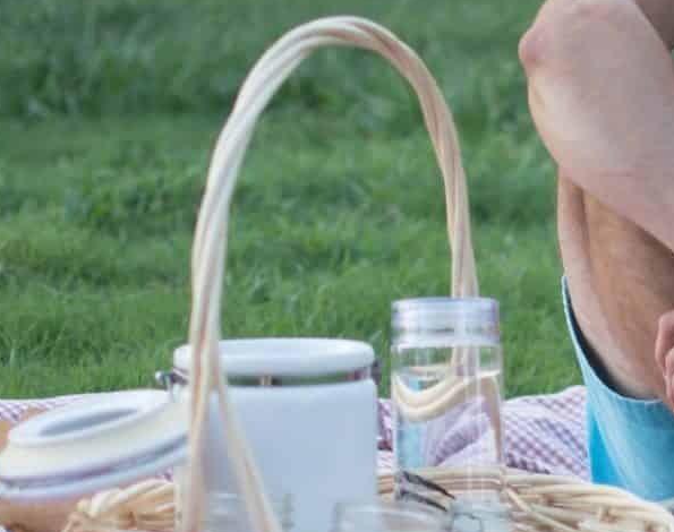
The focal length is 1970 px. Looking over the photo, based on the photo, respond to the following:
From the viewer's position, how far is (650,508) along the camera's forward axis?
7.33ft

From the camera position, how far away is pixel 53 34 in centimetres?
777

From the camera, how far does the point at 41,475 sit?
1966 millimetres

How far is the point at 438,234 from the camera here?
5271 mm

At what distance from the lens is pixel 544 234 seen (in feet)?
17.8

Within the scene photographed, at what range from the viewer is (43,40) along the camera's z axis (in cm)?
764

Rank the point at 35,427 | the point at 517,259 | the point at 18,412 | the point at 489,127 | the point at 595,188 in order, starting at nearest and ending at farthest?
the point at 35,427 → the point at 595,188 → the point at 18,412 → the point at 517,259 → the point at 489,127

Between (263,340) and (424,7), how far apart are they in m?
7.40

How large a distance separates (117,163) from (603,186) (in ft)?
12.4

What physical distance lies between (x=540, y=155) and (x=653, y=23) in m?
3.48

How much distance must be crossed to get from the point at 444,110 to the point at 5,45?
18.6 feet

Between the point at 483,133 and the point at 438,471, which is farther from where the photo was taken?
the point at 483,133

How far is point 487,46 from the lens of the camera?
8.18 meters

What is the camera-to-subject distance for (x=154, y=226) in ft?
17.7

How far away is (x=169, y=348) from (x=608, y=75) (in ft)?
5.90

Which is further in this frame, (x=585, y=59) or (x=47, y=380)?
(x=47, y=380)

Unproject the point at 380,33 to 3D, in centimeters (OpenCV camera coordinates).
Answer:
(5, -26, 222)

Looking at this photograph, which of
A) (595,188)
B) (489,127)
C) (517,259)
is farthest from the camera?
(489,127)

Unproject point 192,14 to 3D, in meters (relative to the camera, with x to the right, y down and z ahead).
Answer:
(-0.63, -1.10, 8.70)

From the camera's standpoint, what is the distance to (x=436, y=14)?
9.05m

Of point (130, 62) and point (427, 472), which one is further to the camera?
point (130, 62)

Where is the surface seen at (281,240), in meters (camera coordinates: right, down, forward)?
(-0.14, -0.07, 5.14)

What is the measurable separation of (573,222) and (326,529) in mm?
922
